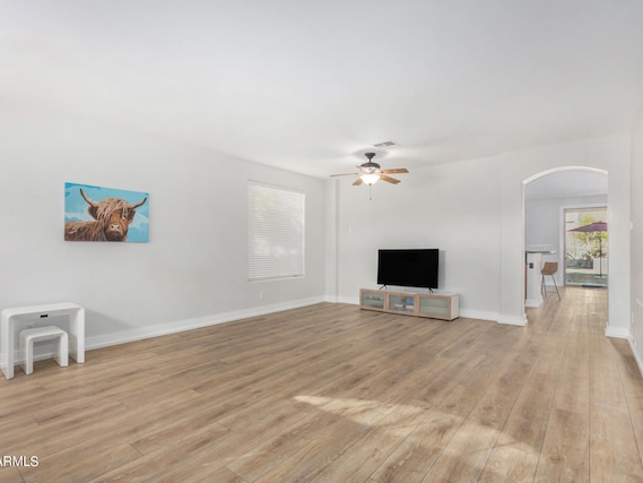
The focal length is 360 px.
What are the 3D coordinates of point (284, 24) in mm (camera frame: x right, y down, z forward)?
(-247, -1436, 2409)

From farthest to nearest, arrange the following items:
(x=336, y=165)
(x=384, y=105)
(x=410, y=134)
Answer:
(x=336, y=165) > (x=410, y=134) > (x=384, y=105)

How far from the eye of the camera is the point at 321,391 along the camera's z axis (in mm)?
2963

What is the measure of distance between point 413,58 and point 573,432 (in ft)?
9.25

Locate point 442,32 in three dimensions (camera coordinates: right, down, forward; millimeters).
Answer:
(824, -1426, 2485)

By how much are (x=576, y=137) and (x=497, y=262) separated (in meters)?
2.08

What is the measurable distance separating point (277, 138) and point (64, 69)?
2.42 m

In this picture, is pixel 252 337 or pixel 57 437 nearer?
pixel 57 437

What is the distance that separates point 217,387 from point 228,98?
2.69m

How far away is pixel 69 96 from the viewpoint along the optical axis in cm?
357

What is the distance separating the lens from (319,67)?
117 inches

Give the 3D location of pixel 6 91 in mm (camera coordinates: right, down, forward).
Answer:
(-3001, -1431, 3462)

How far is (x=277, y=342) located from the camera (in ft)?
14.7

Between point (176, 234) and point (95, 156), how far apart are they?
1370 mm

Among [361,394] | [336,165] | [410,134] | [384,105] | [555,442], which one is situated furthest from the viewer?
[336,165]

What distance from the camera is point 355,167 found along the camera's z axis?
6.59 m

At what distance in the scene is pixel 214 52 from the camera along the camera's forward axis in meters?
2.74

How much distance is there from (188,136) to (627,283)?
5.98 m

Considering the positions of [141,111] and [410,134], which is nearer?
[141,111]

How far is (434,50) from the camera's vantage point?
8.85ft

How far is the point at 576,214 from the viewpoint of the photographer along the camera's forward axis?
11.0m

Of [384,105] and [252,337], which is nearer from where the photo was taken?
[384,105]

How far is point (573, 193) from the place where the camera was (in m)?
10.1
